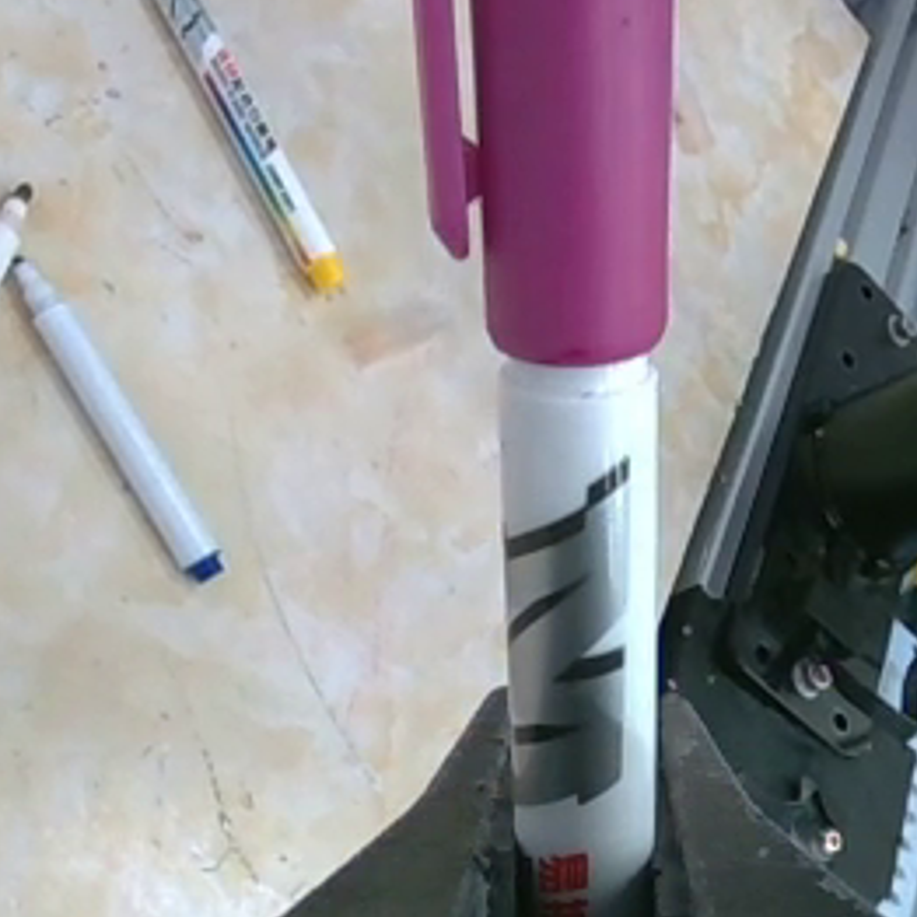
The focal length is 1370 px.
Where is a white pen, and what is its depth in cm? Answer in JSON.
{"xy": [127, 439], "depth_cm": 31.4}
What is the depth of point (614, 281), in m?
0.077
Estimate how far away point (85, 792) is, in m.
0.293
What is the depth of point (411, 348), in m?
0.389
